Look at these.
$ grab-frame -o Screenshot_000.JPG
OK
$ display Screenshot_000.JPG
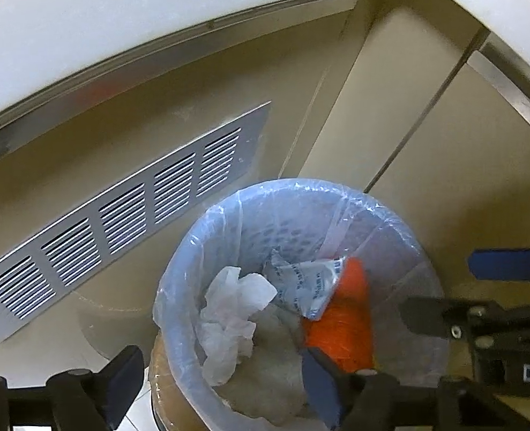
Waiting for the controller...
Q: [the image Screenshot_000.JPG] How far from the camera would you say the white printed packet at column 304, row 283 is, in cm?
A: 34.8
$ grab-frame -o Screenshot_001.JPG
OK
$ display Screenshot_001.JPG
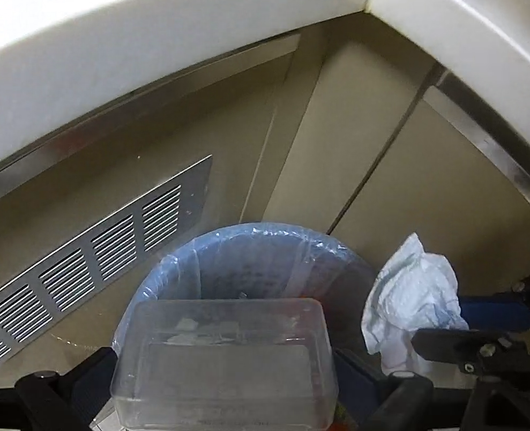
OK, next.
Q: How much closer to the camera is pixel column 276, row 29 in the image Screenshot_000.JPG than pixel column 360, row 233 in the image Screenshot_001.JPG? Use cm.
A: 14.4
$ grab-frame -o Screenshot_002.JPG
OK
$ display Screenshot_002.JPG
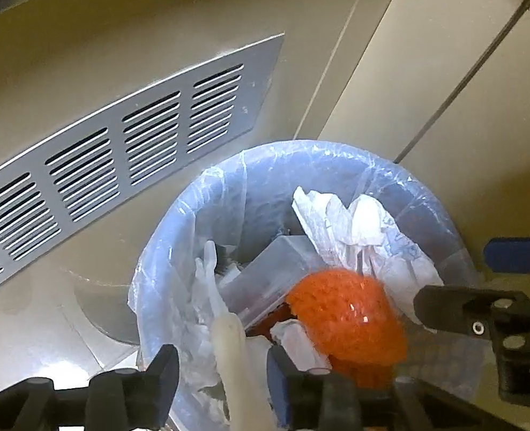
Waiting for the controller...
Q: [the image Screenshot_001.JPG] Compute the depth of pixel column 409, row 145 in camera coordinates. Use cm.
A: 25.9
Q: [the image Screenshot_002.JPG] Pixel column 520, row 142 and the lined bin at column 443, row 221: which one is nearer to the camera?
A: pixel column 520, row 142
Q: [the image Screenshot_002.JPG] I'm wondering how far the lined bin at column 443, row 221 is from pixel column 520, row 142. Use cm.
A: 9.0
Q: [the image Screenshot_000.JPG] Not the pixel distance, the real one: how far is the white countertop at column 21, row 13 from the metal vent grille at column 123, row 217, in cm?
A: 17.2
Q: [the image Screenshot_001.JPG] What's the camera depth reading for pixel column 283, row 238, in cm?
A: 35.7
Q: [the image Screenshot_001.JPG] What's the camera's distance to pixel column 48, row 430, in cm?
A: 6.3
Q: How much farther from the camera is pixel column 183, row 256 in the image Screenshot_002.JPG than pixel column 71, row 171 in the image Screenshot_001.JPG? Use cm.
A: 6.4
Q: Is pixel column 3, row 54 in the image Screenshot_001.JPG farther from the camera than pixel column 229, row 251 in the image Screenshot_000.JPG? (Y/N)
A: N
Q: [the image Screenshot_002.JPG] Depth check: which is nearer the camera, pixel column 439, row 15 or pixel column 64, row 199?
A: pixel column 64, row 199
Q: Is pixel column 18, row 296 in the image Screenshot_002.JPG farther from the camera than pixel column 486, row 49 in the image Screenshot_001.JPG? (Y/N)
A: Y
